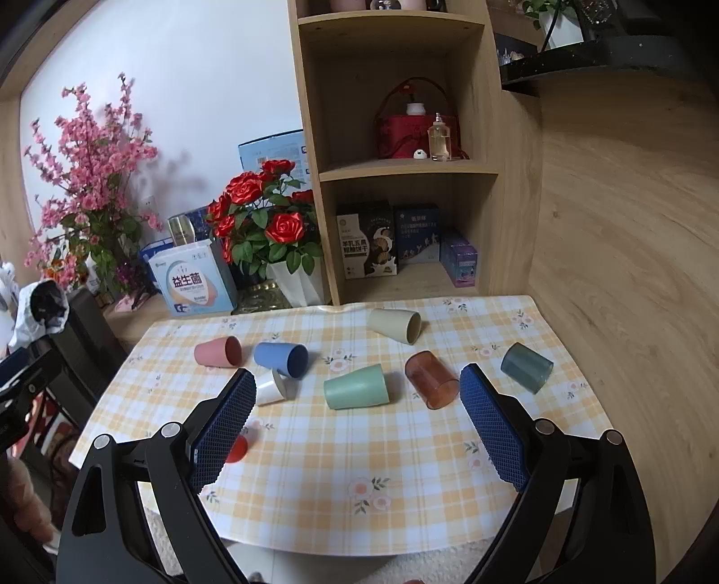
Q: Is the blue cup at pixel (x=290, y=360) small enough across to fit a 8 cm opening? Answer yes or no.
A: yes
Q: The length of the green cup at pixel (x=363, y=388) is what?
A: about 10.3 cm
Q: How far into the scene is the pink cup at pixel (x=223, y=351), counting from the camera?
A: about 54.4 cm
